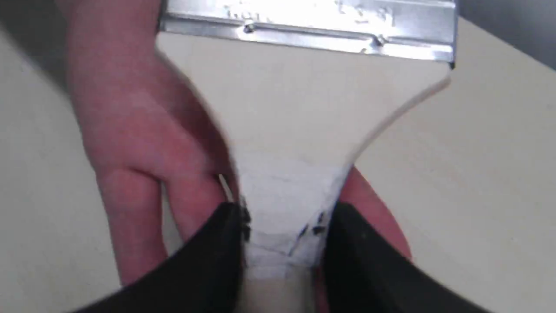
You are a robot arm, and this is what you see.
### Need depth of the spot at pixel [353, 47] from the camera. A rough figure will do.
92 mm

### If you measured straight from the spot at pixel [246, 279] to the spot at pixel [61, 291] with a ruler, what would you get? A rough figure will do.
206 mm

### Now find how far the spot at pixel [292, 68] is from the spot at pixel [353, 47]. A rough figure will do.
15 mm

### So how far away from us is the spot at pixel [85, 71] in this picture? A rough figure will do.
121 mm

